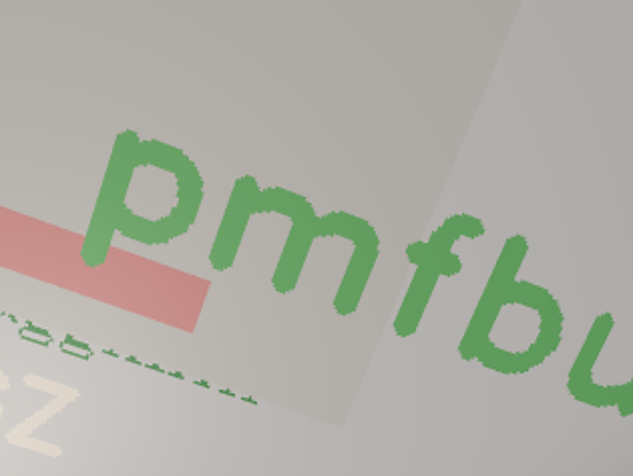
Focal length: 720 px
Q1. Which object lies further away from the lens, the spot at 354,5 or the spot at 322,444? Tell me briefly.
A1. Probably the spot at 322,444.

Q2. Is the spot at 527,462 less than 300 millimeters from the camera? (yes/no)
A2. Yes

Q3. How far does the camera sit from the spot at 167,109? Roughly is fine. Tell me briefly.
A3. Depth: 141 millimeters.

Q4. Could you estimate how far the spot at 370,448 is from the camera? Roughly is fine. Tell me briefly.
A4. Roughly 155 millimeters.

Q5. Find the distance between the spot at 49,47 and the camera. Roughly is fine. Tell me briefly.
A5. 140 millimeters, roughly.

Q6. how far away is the spot at 214,286 from the camera in this shot
Roughly is fine. Answer in a sentence.
A6. I'd estimate 149 millimeters.

